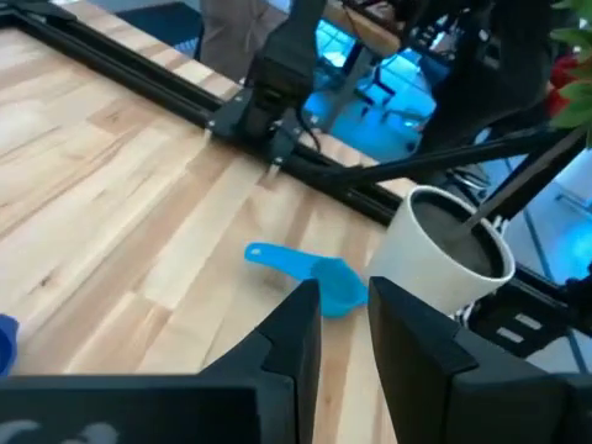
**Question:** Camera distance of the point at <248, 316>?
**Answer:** 39.9cm

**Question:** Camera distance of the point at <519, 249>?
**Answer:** 316.2cm

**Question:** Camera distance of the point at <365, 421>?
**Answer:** 36.9cm

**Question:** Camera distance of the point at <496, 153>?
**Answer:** 50.9cm

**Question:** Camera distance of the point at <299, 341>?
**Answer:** 6.9cm

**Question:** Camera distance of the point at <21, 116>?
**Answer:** 46.0cm

